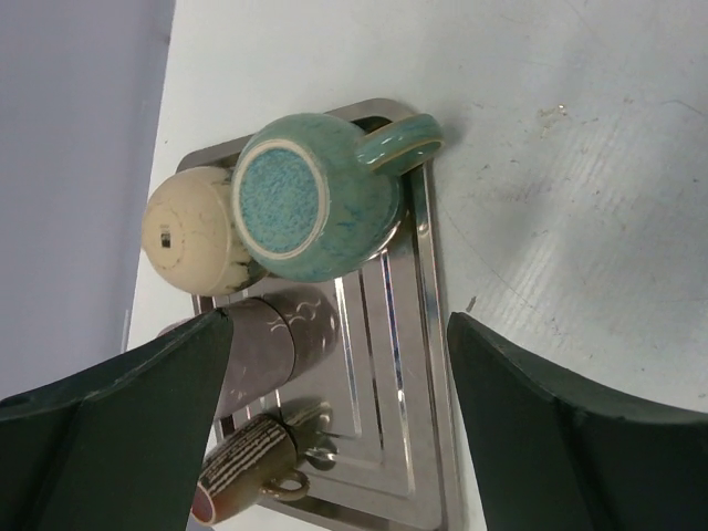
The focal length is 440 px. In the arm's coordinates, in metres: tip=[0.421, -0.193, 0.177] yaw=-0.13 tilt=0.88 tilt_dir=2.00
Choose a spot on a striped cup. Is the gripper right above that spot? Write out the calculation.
Striped cup: pixel (249, 465)
Going straight down, the gripper lands at: (481, 261)
Error right in the picture ≈ -0.171 m
Error up in the picture ≈ -0.183 m
Picture right, in the arm's axes = (cos(yaw), sin(yaw)) = (cos(-0.13), sin(-0.13)) = (0.992, -0.130)
Picture up, in the arm's axes = (-sin(yaw), cos(yaw)) = (0.130, 0.992)
Move = error right × picture right + error up × picture up = -0.171 × (0.992, -0.130) + (-0.183) × (0.130, 0.992) = (-0.193, -0.159) m
Target = tip + move = (0.421, -0.193) + (-0.193, -0.159) = (0.228, -0.352) m
Distance to move = √((-0.193)² + (-0.159)²) = 0.250 m
Lined up (within 0.02 m)? 0.250 ≥ 0.02, so no
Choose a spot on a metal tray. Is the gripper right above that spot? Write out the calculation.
Metal tray: pixel (431, 365)
Going straight down, the gripper lands at: (481, 261)
Error right in the picture ≈ -0.030 m
Error up in the picture ≈ -0.078 m
Picture right, in the arm's axes = (cos(yaw), sin(yaw)) = (cos(-0.13), sin(-0.13)) = (0.992, -0.130)
Picture up, in the arm's axes = (-sin(yaw), cos(yaw)) = (0.130, 0.992)
Move = error right × picture right + error up × picture up = -0.030 × (0.992, -0.130) + (-0.078) × (0.130, 0.992) = (-0.040, -0.073) m
Target = tip + move = (0.421, -0.193) + (-0.040, -0.073) = (0.381, -0.266) m
Distance to move = √((-0.040)² + (-0.073)²) = 0.083 m
Lined up (within 0.02 m)? 0.083 ≥ 0.02, so no
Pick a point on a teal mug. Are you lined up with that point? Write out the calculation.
Teal mug: pixel (315, 199)
Going straight down, the gripper lands at: (481, 261)
Error right in the picture ≈ -0.067 m
Error up in the picture ≈ 0.040 m
Picture right, in the arm's axes = (cos(yaw), sin(yaw)) = (cos(-0.13), sin(-0.13)) = (0.992, -0.130)
Picture up, in the arm's axes = (-sin(yaw), cos(yaw)) = (0.130, 0.992)
Move = error right × picture right + error up × picture up = -0.067 × (0.992, -0.130) + 0.040 × (0.130, 0.992) = (-0.061, 0.048) m
Target = tip + move = (0.421, -0.193) + (-0.061, 0.048) = (0.360, -0.145) m
Distance to move = √((-0.061)² + 0.048²) = 0.078 m
Lined up (within 0.02 m)? 0.078 ≥ 0.02, so no
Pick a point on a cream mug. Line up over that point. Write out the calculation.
Cream mug: pixel (194, 232)
Going straight down, the gripper lands at: (481, 261)
Error right in the picture ≈ -0.169 m
Error up in the picture ≈ 0.016 m
Picture right, in the arm's axes = (cos(yaw), sin(yaw)) = (cos(-0.13), sin(-0.13)) = (0.992, -0.130)
Picture up, in the arm's axes = (-sin(yaw), cos(yaw)) = (0.130, 0.992)
Move = error right × picture right + error up × picture up = -0.169 × (0.992, -0.130) + 0.016 × (0.130, 0.992) = (-0.166, 0.038) m
Target = tip + move = (0.421, -0.193) + (-0.166, 0.038) = (0.255, -0.155) m
Distance to move = √((-0.166)² + 0.038²) = 0.170 m
Already lined up (within 0.02 m)? 0.170 ≥ 0.02, so no
